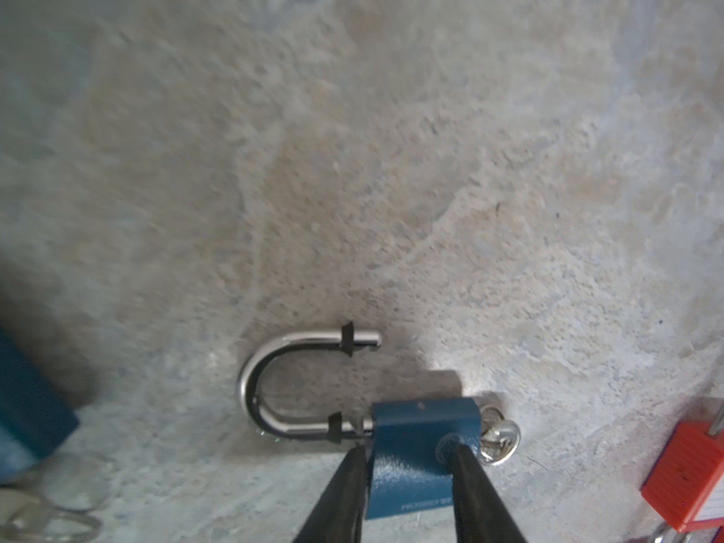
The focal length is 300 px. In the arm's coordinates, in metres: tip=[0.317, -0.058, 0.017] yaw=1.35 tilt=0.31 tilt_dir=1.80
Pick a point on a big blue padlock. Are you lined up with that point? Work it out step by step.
Big blue padlock: pixel (414, 432)
Where the gripper would land: (404, 464)
Offset right in the image: about 0.003 m
Offset up in the image: about 0.009 m
Image right, in the arm's axes = (cos(yaw), sin(yaw)) = (cos(1.35), sin(1.35)) = (0.219, 0.976)
Image up, in the arm's axes = (-sin(yaw), cos(yaw)) = (-0.976, 0.219)
Move = offset right * image right + offset up * image up = 0.003 * (0.219, 0.976) + 0.009 * (-0.976, 0.219) = (-0.008, 0.005) m
Goal = tip + move = (0.317, -0.058) + (-0.008, 0.005) = (0.309, -0.053) m
Distance to move = sqrt((-0.008)^2 + 0.005^2) = 0.009 m
Lined up (within 0.02 m)? 0.009 < 0.02, so yes
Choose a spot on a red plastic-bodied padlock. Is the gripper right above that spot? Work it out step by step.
Red plastic-bodied padlock: pixel (710, 464)
Where the gripper would land: (404, 464)
Offset right in the image: about 0.141 m
Offset up in the image: about -0.036 m
Image right, in the arm's axes = (cos(yaw), sin(yaw)) = (cos(1.35), sin(1.35)) = (0.219, 0.976)
Image up, in the arm's axes = (-sin(yaw), cos(yaw)) = (-0.976, 0.219)
Move = offset right * image right + offset up * image up = 0.141 * (0.219, 0.976) + (-0.036) * (-0.976, 0.219) = (0.066, 0.130) m
Goal = tip + move = (0.317, -0.058) + (0.066, 0.130) = (0.383, 0.072) m
Distance to move = sqrt(0.066^2 + 0.130^2) = 0.146 m
Lined up (within 0.02 m)? 0.146 >= 0.02, so no
